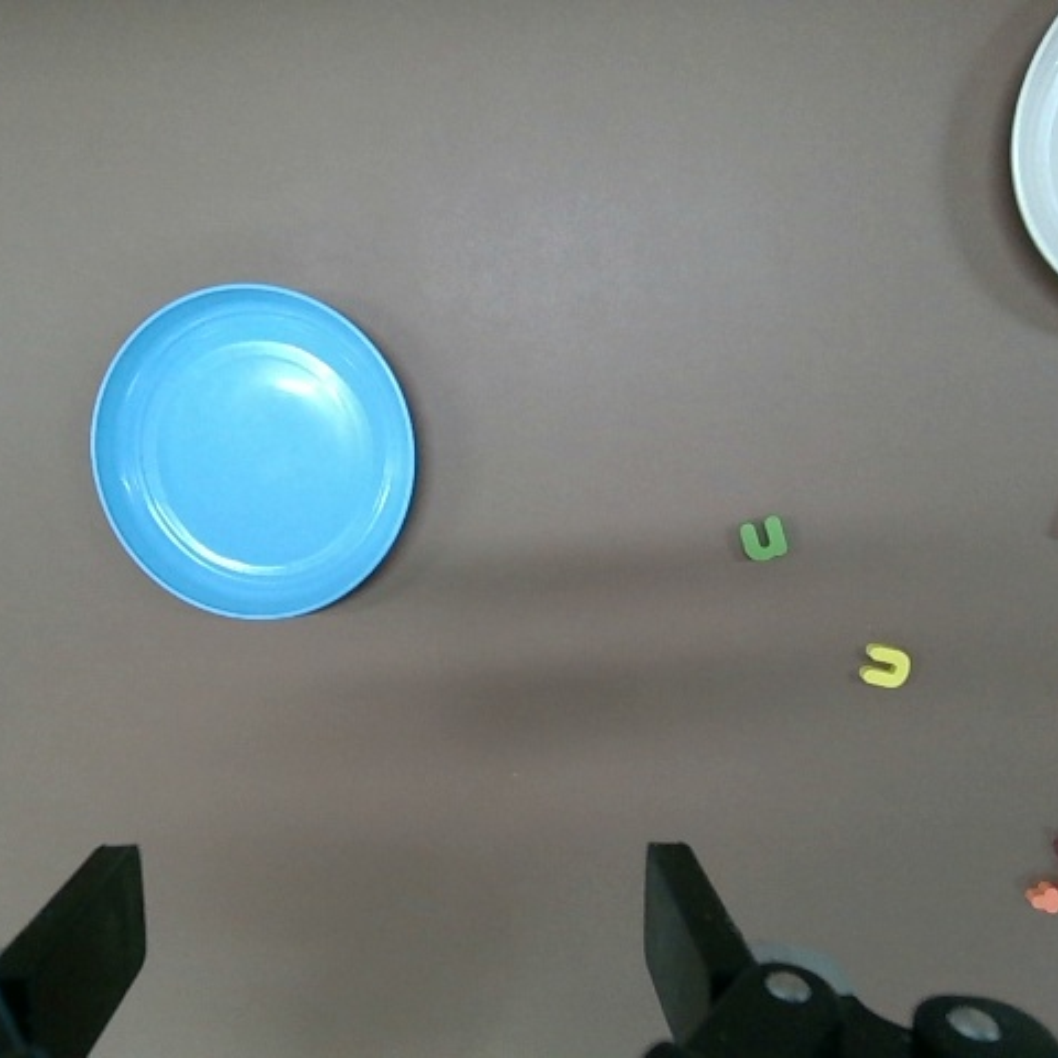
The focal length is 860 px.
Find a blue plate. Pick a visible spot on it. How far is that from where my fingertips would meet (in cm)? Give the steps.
Where the fingertips would meet: pixel (396, 861), depth ≈ 16.4 cm
Blue plate: pixel (250, 428), depth ≈ 52.1 cm
Forward = object depth − fingertip depth = 52.1 − 16.4 = 35.7 cm
Right of the fingertips ≈ -11.1 cm
Down from the fingertips ≈ -12.9 cm
Total distance = √(forward² + right² + down²) = √(35.7² + (-11.1)² + (-12.9)²) = 39.5 cm
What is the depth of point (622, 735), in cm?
53.2
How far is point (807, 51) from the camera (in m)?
0.45
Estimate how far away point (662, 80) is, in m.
0.46
